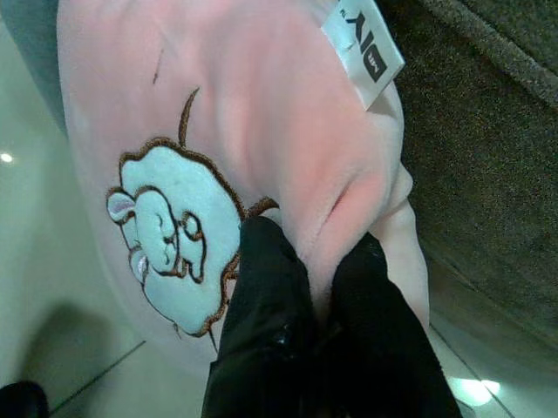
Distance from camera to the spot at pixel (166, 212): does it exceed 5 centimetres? Yes
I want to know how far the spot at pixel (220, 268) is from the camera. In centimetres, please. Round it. 13 centimetres
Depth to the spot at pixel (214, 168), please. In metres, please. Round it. 0.11 metres
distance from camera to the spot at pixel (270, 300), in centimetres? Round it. 6 centimetres
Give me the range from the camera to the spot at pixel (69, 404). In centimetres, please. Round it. 42 centimetres
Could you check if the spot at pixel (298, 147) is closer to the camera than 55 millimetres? No
